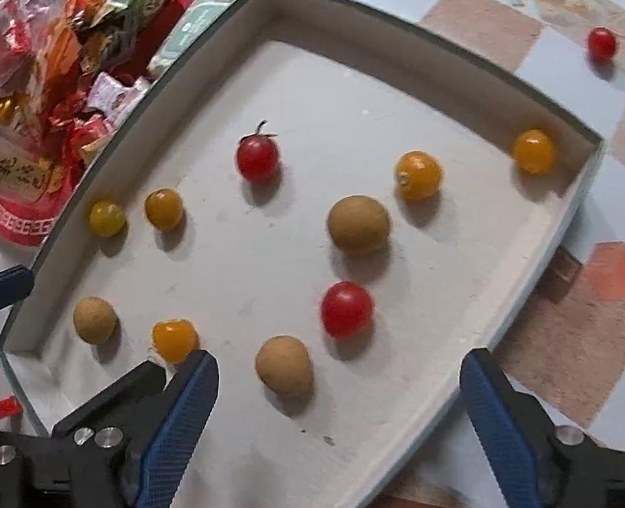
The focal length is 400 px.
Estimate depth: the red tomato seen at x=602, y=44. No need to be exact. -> 6 inches
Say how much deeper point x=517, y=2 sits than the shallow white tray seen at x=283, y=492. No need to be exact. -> 1 inch
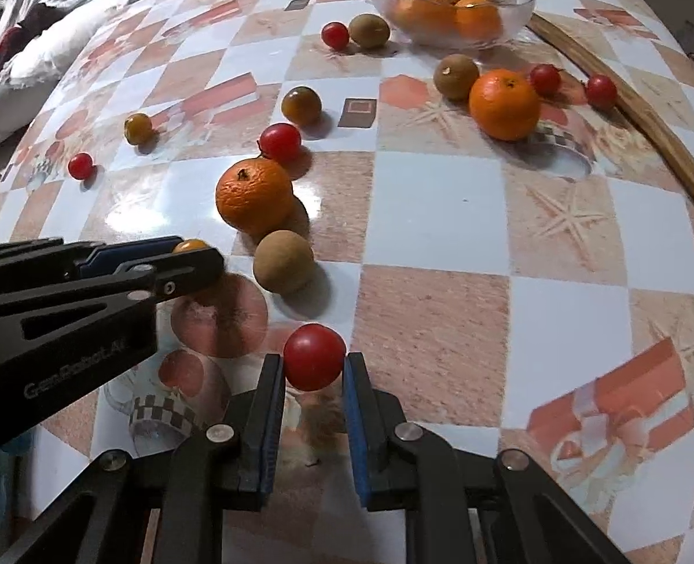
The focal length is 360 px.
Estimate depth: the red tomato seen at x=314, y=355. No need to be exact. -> 5 inches
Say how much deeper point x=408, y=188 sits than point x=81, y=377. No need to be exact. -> 4 inches
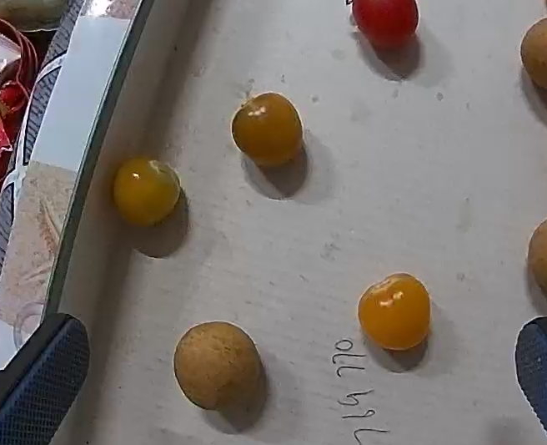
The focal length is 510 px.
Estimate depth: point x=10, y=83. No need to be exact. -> 14 inches
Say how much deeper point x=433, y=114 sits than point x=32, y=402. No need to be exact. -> 3 inches
